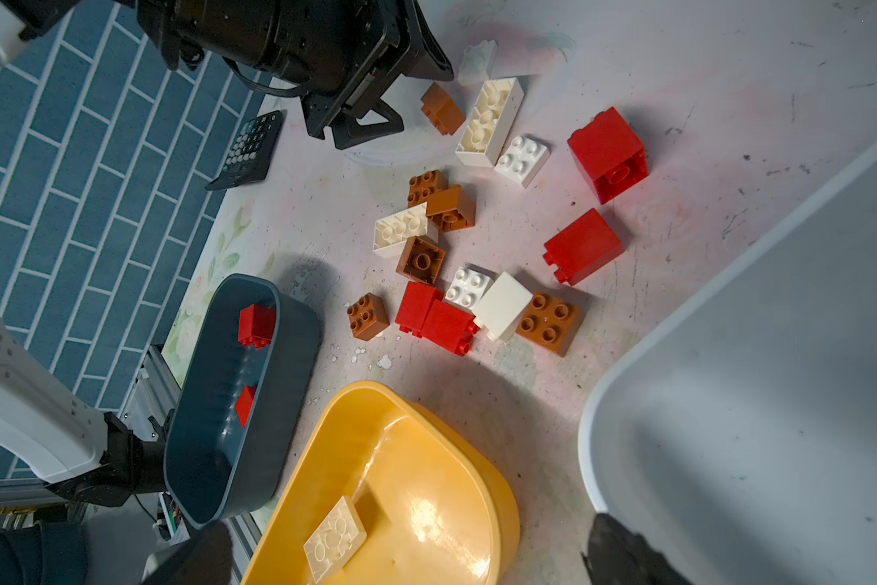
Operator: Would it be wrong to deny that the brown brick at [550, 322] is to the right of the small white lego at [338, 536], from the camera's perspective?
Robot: yes
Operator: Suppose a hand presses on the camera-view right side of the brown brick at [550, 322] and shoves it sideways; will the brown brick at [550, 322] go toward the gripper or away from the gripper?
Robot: toward the gripper
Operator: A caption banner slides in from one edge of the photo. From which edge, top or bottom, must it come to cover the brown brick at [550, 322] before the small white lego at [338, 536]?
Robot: top
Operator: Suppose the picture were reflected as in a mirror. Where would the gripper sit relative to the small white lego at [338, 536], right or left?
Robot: left
